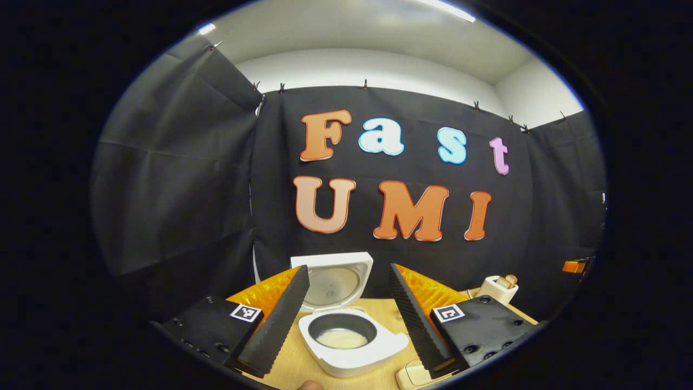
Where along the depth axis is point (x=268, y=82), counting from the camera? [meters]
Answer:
0.863
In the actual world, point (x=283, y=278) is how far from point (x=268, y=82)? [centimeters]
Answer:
134.8
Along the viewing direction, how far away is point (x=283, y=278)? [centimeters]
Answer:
11.7
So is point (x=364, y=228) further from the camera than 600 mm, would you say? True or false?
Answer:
True.
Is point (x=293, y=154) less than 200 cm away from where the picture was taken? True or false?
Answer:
True.
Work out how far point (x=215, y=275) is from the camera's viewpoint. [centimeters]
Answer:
54.3
